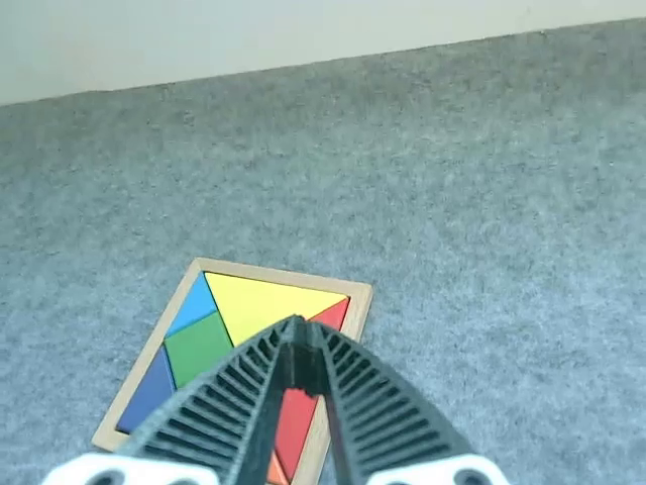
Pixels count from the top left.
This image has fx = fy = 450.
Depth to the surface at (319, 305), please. 259 millimeters
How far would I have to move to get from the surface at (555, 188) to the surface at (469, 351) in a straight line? 126 millimeters
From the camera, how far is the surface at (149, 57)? 445 millimeters
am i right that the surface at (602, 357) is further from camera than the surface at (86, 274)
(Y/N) N
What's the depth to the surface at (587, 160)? 299 millimeters
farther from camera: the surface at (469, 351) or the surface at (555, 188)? the surface at (555, 188)
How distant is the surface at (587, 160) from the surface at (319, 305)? 200 millimeters
